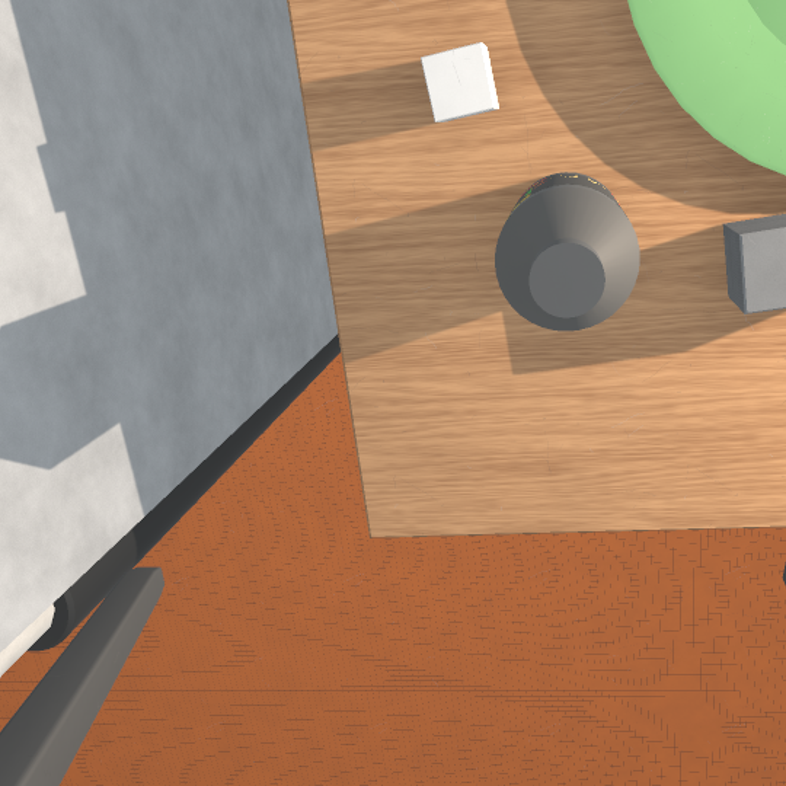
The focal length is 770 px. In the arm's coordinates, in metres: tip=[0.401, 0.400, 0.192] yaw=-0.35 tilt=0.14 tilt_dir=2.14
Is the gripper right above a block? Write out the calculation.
Block: pixel (460, 82)
Where the gripper would land: (530, 290)
Gap right in the picture ~ -0.042 m
Gap up in the picture ~ 0.082 m
Picture right, in the arm's axes = (cos(yaw), sin(yaw)) = (cos(-0.35), sin(-0.35)) = (0.939, -0.343)
Picture up, in the arm's axes = (-sin(yaw), cos(yaw)) = (0.343, 0.939)
Move = gap right * picture right + gap up * picture up = -0.042 * (0.939, -0.343) + 0.082 * (0.343, 0.939) = (-0.011, 0.091) m
Target = tip + move = (0.401, 0.400) + (-0.011, 0.091) = (0.390, 0.491) m
Length of the move = sqrt((-0.011)**2 + 0.091**2) = 0.092 m
Lined up (within 0.02 m)? 0.092 >= 0.02, so no
